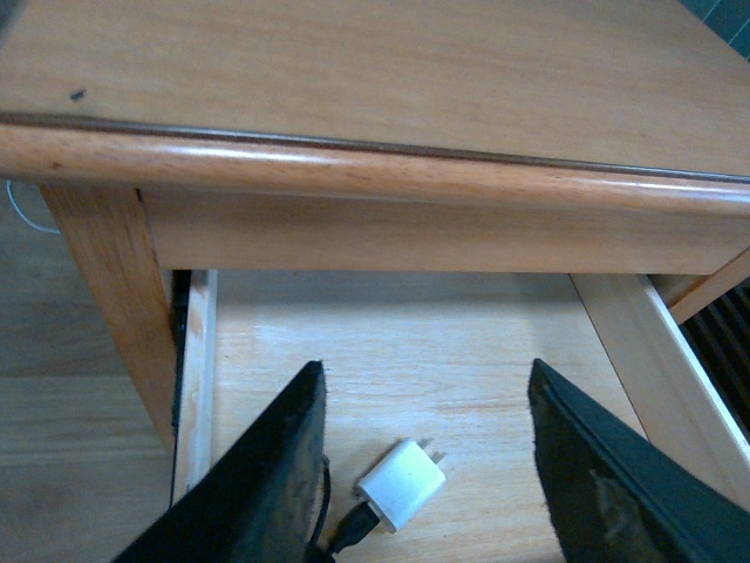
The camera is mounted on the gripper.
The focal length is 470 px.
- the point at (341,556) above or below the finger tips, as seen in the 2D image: Below.
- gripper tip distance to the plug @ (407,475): 219 mm.
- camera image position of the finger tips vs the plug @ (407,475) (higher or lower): Higher.
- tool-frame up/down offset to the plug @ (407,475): Down 183 mm.
